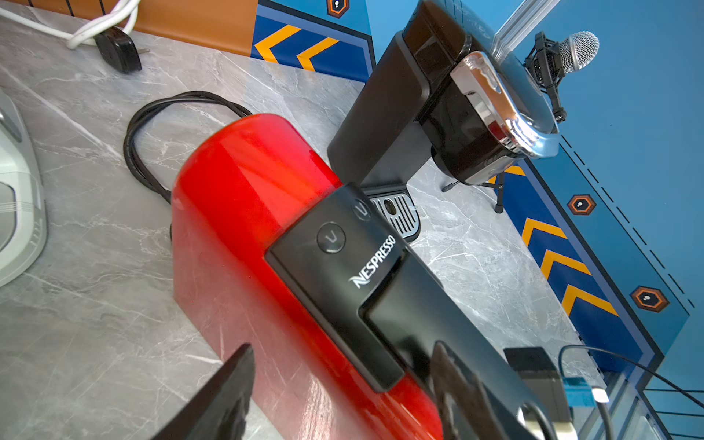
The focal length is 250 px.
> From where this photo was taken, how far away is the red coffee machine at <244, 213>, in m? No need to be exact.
about 0.11m
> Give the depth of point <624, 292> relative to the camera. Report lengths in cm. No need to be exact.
about 50cm
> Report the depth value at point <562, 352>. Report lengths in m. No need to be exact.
about 0.46m
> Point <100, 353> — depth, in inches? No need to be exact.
about 8in
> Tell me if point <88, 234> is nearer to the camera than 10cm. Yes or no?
no
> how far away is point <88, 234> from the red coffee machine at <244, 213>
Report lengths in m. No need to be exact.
about 0.23m
